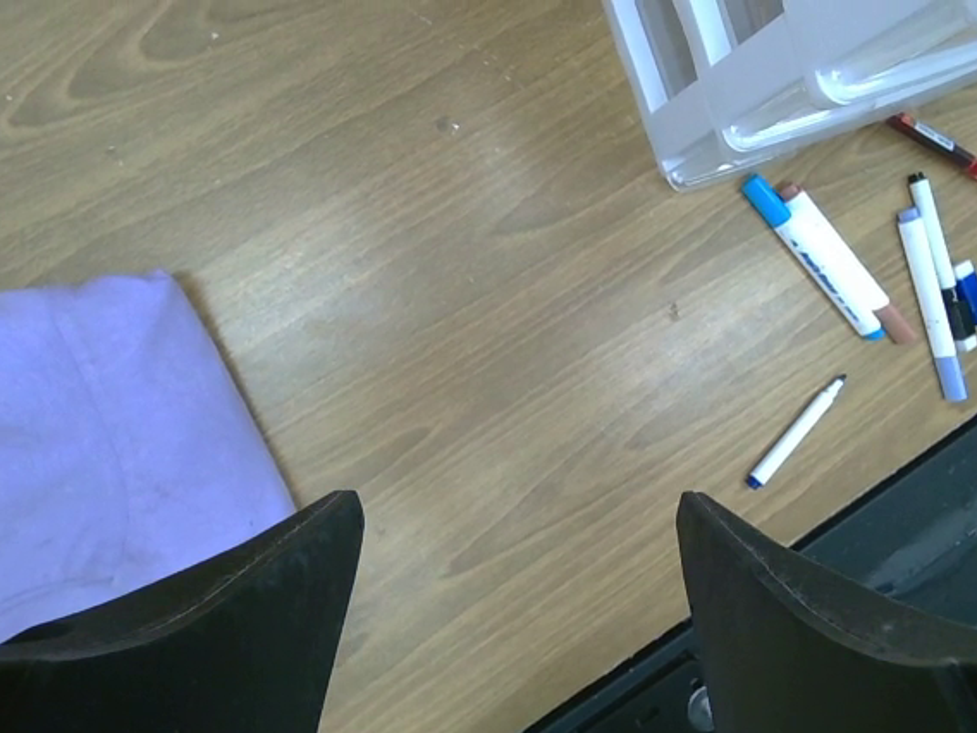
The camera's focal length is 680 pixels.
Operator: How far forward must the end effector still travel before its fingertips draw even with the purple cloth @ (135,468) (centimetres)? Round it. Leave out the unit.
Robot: 9
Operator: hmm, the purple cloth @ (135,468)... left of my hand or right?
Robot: left
